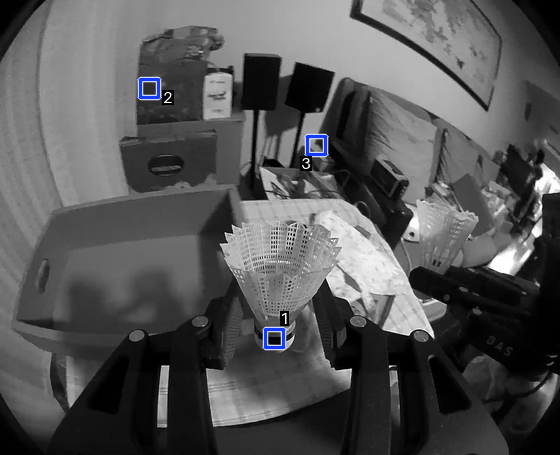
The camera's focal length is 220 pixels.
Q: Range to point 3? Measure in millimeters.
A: approximately 1146 mm
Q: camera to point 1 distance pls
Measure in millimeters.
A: approximately 113 mm
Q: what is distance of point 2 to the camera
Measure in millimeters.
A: approximately 475 mm
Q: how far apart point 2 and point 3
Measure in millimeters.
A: approximately 908 mm
